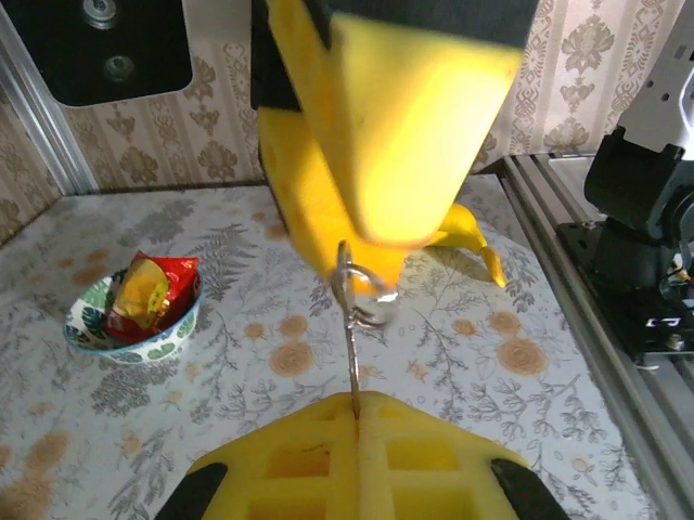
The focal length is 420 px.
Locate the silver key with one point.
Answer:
[354, 363]

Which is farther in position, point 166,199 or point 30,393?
point 166,199

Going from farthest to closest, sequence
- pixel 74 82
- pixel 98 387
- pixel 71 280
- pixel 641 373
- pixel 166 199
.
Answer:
pixel 166 199
pixel 71 280
pixel 98 387
pixel 641 373
pixel 74 82

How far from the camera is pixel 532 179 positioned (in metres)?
0.605

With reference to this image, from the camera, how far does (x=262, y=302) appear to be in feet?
1.471

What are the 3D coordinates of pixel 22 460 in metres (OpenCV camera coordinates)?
(-0.256, 0.156, 0.326)

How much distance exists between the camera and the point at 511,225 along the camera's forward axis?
0.522 m

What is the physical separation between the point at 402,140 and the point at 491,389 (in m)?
0.314

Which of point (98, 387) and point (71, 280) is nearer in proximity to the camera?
point (98, 387)

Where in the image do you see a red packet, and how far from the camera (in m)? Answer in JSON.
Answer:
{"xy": [136, 309], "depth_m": 0.387}

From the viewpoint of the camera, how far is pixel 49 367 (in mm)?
400

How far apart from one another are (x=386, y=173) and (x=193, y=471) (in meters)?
0.056

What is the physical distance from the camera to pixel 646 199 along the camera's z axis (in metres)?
0.325

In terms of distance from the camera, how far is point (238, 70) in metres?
0.618

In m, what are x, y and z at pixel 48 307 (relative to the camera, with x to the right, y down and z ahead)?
(-0.342, 0.053, 0.473)

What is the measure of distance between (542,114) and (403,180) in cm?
65.5

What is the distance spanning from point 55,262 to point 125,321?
237mm

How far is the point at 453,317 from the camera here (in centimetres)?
40.7

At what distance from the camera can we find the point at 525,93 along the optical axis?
2.014 ft
